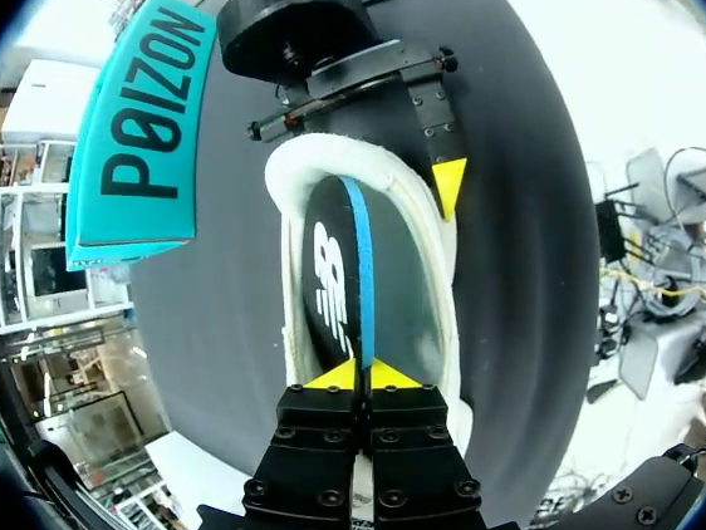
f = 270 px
1. Which has more distance from the camera: the spot at (578,209) or the spot at (359,332)?
spot at (578,209)
2. Which has more distance from the camera: the spot at (225,305) or the spot at (186,371)?
spot at (186,371)
3. Which has more distance from the camera: the spot at (480,286) or the spot at (425,50)?
spot at (480,286)
4. What is the depth value of the spot at (524,185) in cm?
14.9
